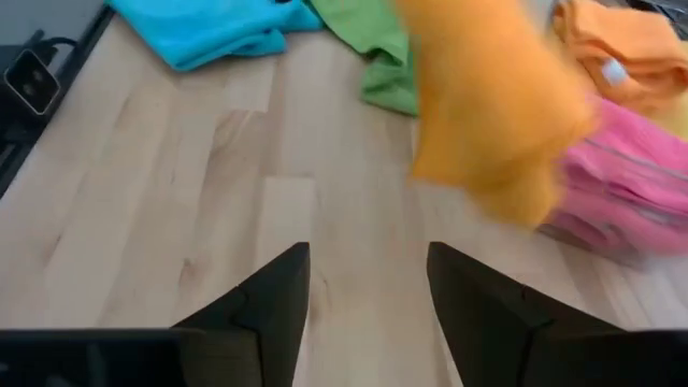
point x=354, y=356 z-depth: 235 mm
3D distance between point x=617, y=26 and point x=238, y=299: 403 mm
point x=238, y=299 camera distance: 68 mm
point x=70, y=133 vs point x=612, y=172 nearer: point x=612, y=172
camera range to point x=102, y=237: 262 mm
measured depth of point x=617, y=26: 312 mm
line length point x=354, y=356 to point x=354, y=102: 244 mm
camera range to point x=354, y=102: 366 mm
